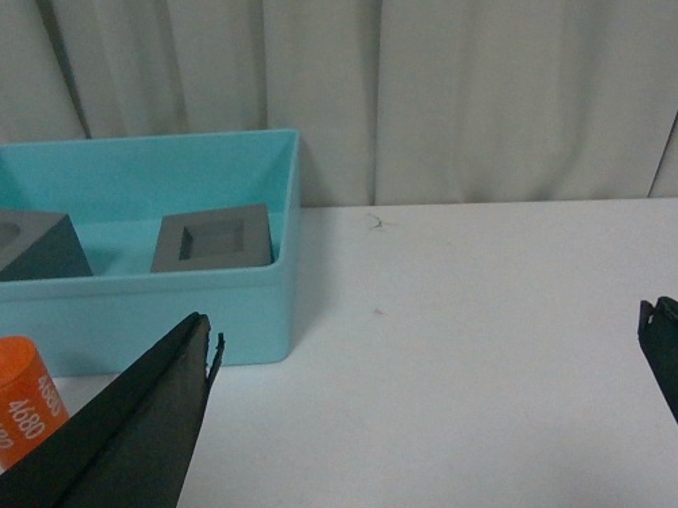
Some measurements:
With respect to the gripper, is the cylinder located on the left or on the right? left
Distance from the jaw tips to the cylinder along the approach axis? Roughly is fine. 5 in
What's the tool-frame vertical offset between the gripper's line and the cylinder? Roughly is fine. down 8 in
